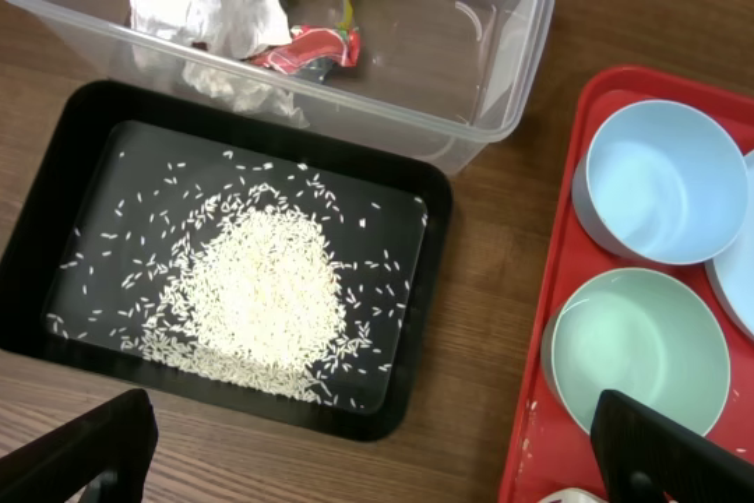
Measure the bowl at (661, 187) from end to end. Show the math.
Real size: about 12.4 cm
Edge pixels: (578, 167), (747, 196)
Apparent size = sqrt((747 - 578)^2 + (196 - 167)^2) = 171 px
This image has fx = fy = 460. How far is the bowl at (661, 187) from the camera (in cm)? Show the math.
Depth = focal length * real size / apparent size = 460 * 12.4 / 171 = 33.4 cm
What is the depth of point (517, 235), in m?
0.352
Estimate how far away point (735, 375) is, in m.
0.340
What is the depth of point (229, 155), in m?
0.343
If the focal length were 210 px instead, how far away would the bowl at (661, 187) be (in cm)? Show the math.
Depth = focal length * real size / apparent size = 210 * 12.4 / 171 = 15.2 cm
